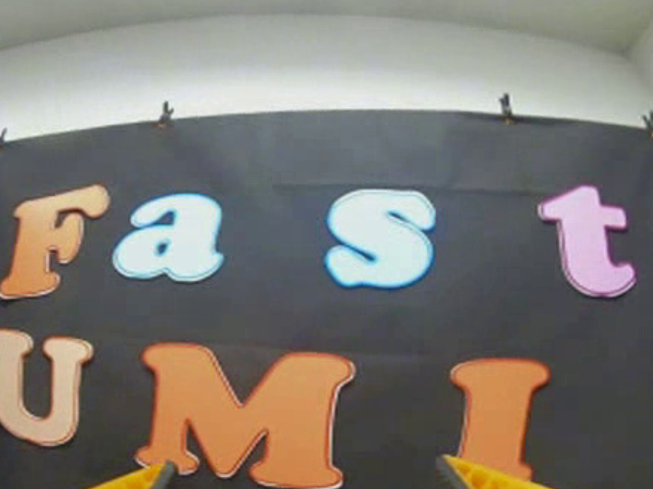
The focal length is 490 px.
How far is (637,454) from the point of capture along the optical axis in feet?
2.53

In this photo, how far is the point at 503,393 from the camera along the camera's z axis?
0.84m

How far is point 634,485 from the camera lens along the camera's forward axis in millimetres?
737

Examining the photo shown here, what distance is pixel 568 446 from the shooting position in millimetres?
787
